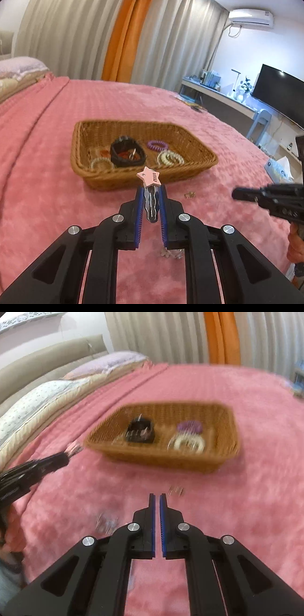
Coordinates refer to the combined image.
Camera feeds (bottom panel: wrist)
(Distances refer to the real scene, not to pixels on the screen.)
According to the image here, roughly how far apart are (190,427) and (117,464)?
0.568 ft

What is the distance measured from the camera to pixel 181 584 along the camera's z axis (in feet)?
0.398

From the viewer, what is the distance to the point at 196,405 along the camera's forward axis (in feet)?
0.988

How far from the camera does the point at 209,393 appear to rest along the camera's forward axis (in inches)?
18.53

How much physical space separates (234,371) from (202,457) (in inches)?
41.08

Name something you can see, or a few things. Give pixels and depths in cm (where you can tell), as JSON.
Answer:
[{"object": "star clip", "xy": [75, 447], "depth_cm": 17.5}, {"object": "basket", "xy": [158, 461]}]

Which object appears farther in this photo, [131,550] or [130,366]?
[130,366]

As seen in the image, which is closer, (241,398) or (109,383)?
(241,398)

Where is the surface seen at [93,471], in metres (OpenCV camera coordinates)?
(-0.126, 0.016, 0.294)

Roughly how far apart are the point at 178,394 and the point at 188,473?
1.276 ft

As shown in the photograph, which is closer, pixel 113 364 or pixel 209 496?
pixel 209 496

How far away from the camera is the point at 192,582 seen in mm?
43

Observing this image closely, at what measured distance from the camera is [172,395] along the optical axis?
50.6 centimetres

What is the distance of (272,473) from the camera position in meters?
0.191

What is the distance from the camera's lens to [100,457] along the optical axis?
0.321 m

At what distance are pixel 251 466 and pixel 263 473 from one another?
0.087 feet

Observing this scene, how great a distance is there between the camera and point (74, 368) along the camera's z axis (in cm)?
101.6

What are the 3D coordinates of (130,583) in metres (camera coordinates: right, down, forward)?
(-0.028, 0.148, 0.132)
